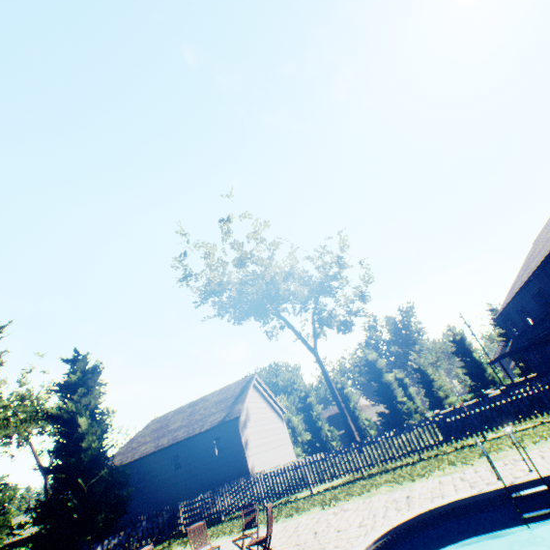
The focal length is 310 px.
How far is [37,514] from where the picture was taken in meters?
16.0

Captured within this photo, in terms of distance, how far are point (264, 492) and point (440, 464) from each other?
901 centimetres

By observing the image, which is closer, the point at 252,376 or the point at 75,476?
the point at 75,476

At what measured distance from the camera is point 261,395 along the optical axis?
34114 mm

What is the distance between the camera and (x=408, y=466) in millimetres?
11967

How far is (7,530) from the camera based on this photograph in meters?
12.3

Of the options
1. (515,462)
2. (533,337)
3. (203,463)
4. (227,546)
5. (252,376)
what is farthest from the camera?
(252,376)

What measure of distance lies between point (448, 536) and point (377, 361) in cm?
3816

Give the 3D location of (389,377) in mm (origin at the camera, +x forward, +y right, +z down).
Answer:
(41101, 15292, 13913)

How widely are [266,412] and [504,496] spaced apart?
29.5 m

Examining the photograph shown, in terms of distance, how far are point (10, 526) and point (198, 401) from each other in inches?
936

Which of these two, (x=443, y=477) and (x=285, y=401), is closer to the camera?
(x=443, y=477)

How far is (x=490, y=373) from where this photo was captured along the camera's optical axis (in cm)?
3647

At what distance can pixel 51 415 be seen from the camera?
18.3 m

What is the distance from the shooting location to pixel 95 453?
686 inches

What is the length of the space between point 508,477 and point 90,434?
67.2 ft

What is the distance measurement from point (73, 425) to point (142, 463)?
1572 cm

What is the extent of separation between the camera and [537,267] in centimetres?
1943

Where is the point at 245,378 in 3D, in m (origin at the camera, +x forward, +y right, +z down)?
(34.28, -3.40, 11.76)

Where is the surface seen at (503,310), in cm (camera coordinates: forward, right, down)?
(2907, 2137, 347)

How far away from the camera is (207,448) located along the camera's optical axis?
2820 centimetres

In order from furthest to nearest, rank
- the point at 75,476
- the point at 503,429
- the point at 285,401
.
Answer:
the point at 285,401
the point at 75,476
the point at 503,429

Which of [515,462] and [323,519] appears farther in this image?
[323,519]
